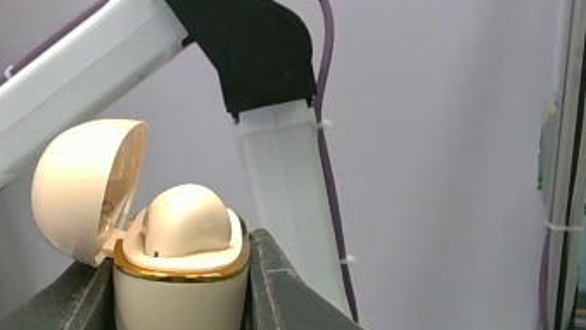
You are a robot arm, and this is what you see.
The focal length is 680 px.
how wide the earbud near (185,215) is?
approximately 1.5cm
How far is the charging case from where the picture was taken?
approximately 10.2cm
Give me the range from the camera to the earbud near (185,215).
approximately 11.6cm
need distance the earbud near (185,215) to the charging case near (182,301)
approximately 1.9cm
